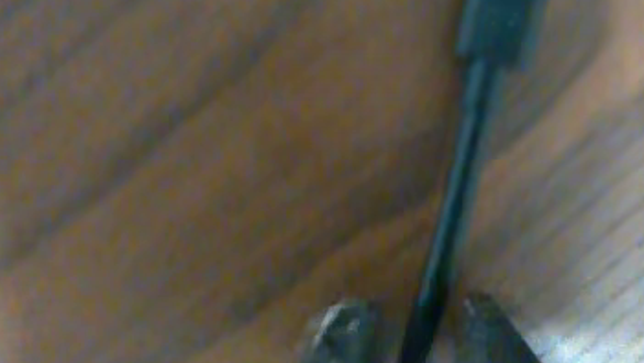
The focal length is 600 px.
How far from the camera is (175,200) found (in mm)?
95

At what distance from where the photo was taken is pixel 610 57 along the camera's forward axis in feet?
0.289

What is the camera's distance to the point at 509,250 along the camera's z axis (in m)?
0.094

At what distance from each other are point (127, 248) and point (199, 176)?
0.051 ft

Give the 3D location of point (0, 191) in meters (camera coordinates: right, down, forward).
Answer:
(-0.047, 0.001, 0.095)

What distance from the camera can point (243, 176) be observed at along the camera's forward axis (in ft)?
0.309

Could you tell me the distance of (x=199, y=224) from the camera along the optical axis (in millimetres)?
96

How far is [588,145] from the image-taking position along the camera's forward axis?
91mm

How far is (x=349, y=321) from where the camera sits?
0.295ft

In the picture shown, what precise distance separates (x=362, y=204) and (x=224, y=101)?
0.087 feet

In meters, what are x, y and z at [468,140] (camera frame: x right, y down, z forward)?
(0.023, -0.006, 0.090)

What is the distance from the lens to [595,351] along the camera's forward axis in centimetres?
9.8

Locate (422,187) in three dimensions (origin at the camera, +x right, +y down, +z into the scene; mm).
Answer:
(16, 1, 93)

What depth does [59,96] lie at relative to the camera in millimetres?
92

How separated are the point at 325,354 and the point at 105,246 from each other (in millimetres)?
40

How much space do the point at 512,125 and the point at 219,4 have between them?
0.049m

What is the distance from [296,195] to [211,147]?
1.5 centimetres

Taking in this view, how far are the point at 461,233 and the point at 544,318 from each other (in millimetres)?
21
